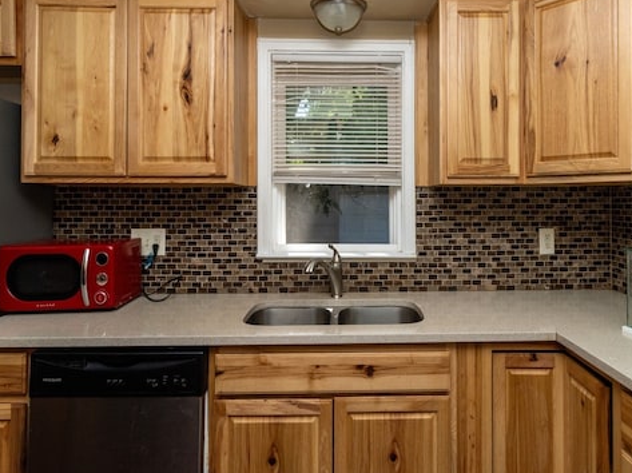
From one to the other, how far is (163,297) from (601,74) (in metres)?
1.96

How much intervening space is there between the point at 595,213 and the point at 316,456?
1.62m

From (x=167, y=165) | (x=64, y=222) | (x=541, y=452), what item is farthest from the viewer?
(x=64, y=222)

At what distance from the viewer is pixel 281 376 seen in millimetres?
1558

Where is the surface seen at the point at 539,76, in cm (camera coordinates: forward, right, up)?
(168, 85, 61)

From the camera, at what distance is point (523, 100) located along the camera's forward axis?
1.73 metres

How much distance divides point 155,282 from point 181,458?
2.84ft

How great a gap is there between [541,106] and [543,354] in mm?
911

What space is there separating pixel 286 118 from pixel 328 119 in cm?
19

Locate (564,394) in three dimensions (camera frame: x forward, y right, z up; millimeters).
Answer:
(1478, 806, -511)

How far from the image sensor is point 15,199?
1.95 meters

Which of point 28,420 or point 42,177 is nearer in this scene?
point 28,420

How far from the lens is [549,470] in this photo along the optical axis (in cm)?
150

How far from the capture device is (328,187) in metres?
2.22

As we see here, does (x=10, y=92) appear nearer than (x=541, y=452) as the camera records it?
No

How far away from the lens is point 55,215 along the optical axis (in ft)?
7.19

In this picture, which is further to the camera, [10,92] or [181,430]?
[10,92]

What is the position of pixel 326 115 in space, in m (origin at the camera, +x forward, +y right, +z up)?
(2.15, 0.05, 0.57)

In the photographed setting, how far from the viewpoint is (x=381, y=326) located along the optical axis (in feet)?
5.25

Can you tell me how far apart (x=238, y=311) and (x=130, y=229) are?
0.71 meters

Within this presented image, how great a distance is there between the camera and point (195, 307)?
1919 millimetres

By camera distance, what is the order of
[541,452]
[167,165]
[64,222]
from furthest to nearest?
[64,222] > [167,165] > [541,452]

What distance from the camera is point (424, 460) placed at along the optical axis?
60.6 inches
